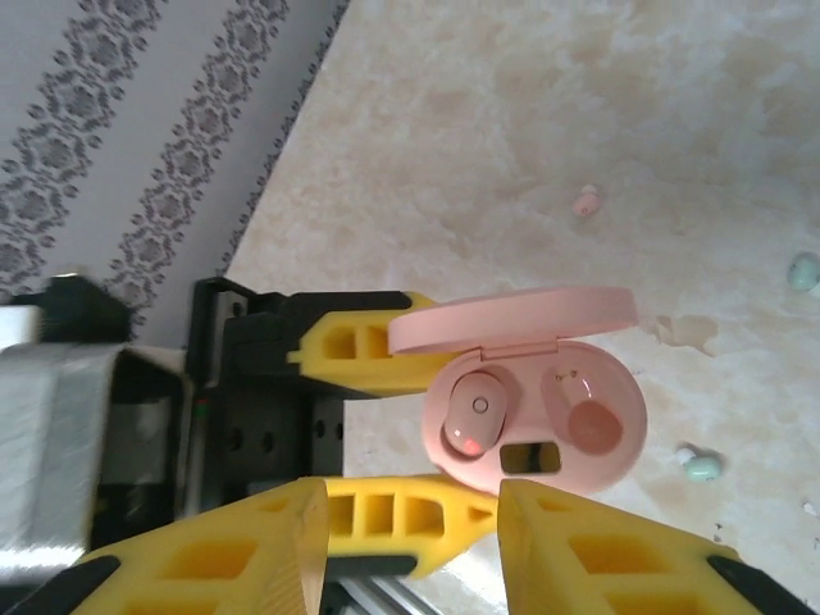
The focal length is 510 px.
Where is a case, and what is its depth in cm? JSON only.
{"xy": [545, 455], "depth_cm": 12.9}
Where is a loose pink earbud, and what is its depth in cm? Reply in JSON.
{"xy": [587, 200], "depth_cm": 42.0}
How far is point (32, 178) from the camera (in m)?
0.52
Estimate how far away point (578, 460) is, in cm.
12.6
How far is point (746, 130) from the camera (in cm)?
37.5
